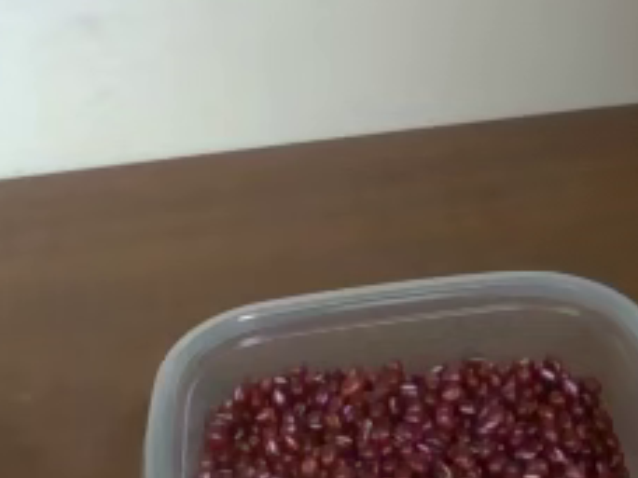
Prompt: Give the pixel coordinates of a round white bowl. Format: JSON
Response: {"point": null}

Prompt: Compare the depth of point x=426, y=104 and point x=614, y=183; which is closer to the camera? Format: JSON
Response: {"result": "point x=614, y=183"}

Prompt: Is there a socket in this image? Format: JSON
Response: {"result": false}

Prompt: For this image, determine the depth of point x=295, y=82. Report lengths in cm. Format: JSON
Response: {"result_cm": 61.3}

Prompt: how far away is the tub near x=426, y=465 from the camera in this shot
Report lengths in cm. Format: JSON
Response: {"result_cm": 27.9}

